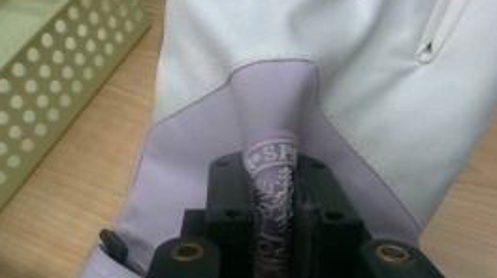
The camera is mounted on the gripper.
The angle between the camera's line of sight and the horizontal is 53°.
